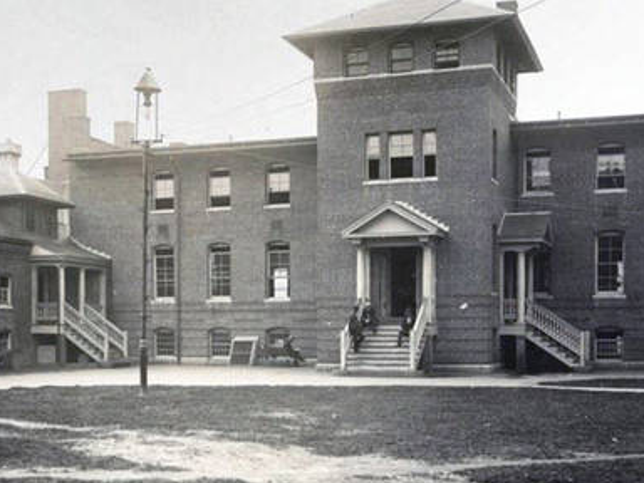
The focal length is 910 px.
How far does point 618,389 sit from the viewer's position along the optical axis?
23.4 m

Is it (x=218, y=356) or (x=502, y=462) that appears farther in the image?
(x=218, y=356)

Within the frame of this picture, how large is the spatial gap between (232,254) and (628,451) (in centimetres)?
2654

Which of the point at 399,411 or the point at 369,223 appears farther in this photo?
the point at 369,223

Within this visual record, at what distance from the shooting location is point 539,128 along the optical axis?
1384 inches

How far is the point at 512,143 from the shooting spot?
3566 cm

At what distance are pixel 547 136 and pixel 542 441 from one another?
23.5 metres

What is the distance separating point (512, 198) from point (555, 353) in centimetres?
668

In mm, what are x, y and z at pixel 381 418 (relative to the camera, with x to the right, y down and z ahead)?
(1086, 3255, 16725)

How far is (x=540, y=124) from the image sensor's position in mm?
35115

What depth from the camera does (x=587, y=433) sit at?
48.1 feet

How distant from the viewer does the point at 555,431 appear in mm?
14821

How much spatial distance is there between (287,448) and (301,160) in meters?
25.5

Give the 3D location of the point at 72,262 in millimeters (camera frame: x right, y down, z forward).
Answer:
(-10335, 864, 37229)

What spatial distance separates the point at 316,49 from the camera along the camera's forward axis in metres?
33.1

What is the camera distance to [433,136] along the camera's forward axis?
32020 mm

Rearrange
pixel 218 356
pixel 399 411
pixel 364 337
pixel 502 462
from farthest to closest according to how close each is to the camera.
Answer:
pixel 218 356
pixel 364 337
pixel 399 411
pixel 502 462

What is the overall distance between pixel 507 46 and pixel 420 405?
18551 mm

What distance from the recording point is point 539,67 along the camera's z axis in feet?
124

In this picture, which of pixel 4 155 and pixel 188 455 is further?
pixel 4 155

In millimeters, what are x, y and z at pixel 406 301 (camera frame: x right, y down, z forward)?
(3048, 2186, 33432)

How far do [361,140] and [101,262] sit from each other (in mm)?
13410

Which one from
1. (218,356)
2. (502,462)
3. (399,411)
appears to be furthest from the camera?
(218,356)
